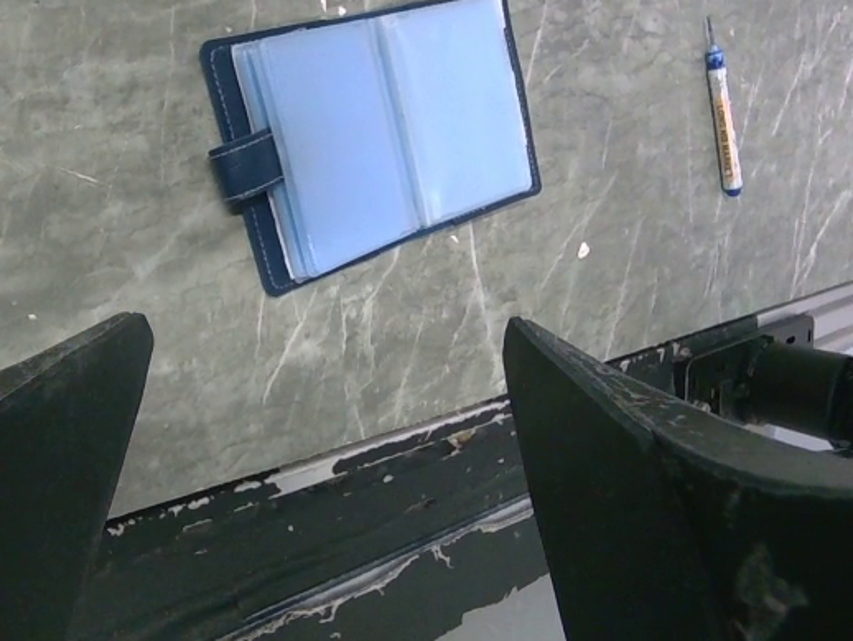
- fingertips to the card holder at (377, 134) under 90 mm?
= No.
